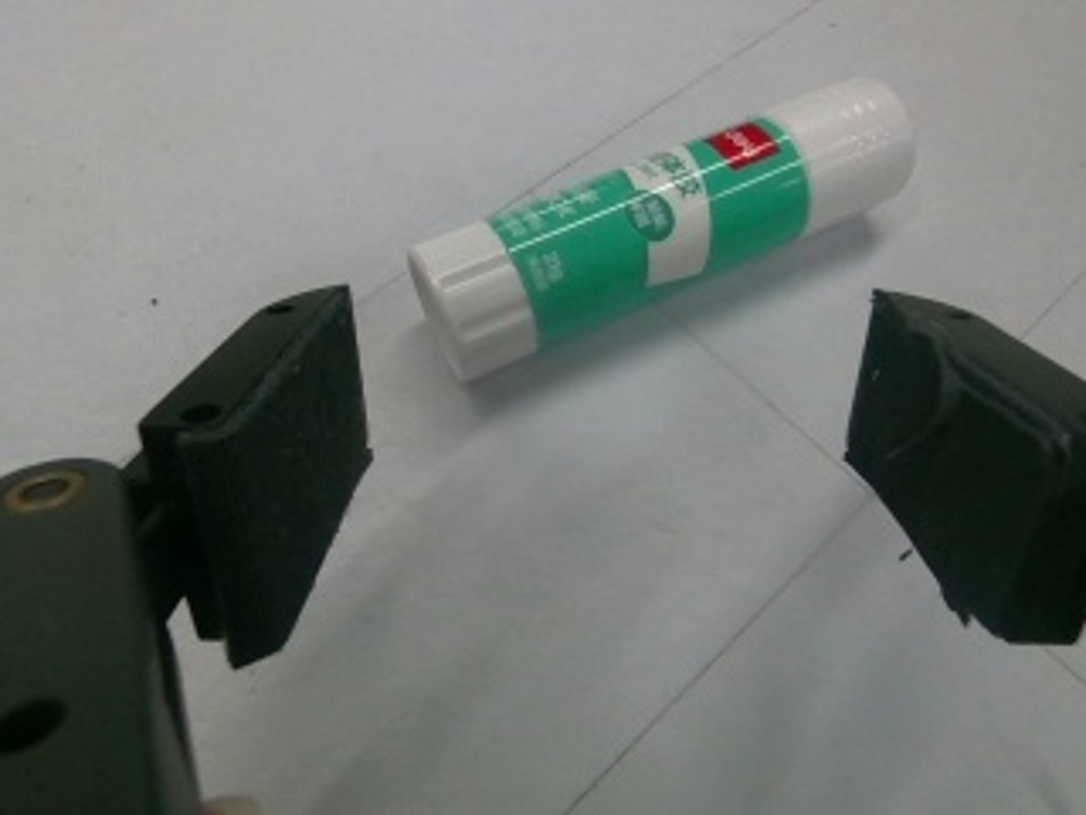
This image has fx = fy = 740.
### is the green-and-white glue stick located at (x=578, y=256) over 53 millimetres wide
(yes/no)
No

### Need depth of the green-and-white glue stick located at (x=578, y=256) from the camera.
About 12.5 centimetres

